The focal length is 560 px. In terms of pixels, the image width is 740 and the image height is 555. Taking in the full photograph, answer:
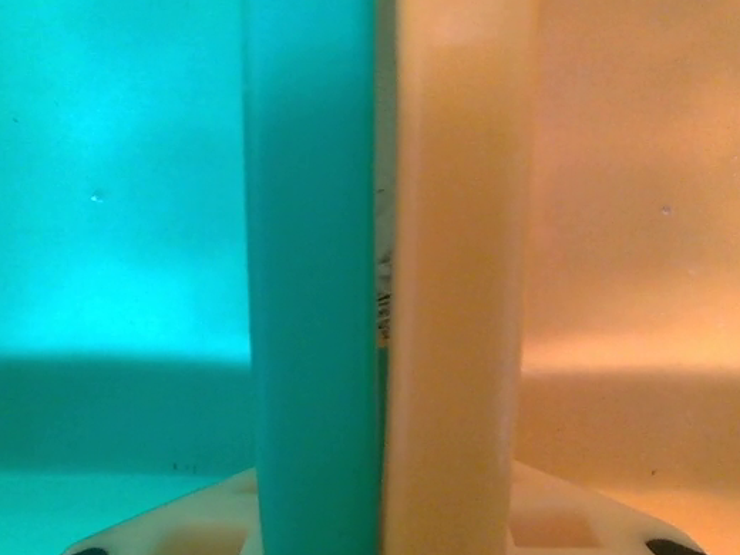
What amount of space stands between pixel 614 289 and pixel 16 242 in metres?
0.127

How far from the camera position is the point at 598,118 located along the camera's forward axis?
4.51 inches

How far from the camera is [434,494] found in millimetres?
48

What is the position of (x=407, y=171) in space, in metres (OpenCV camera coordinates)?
(0.003, -0.008, 0.043)

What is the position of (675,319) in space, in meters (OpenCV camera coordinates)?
(0.066, 0.009, 0.120)

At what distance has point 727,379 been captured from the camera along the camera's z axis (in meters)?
0.122

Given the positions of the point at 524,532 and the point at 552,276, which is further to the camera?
the point at 552,276

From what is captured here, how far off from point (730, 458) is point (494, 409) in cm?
10.9

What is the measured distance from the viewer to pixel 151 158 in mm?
112

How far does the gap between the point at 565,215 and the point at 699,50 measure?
4.4cm

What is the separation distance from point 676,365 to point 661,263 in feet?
0.075

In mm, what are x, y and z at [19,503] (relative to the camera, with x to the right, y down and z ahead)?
(-77, 49, 120)

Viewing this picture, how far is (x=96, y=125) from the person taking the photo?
11.2 cm

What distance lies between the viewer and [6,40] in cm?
11.0

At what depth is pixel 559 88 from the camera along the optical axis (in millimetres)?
114

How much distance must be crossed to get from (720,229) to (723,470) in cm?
5.4

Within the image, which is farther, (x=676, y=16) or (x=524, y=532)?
(x=676, y=16)

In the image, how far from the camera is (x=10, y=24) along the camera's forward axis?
109 mm

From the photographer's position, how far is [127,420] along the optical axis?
11.7cm
